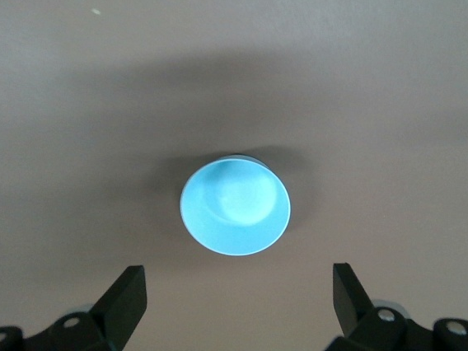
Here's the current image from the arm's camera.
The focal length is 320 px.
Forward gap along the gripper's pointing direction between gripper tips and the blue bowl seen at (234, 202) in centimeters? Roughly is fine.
23
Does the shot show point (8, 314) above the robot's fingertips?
no
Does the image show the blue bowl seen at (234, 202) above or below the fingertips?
above
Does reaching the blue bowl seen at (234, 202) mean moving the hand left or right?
left
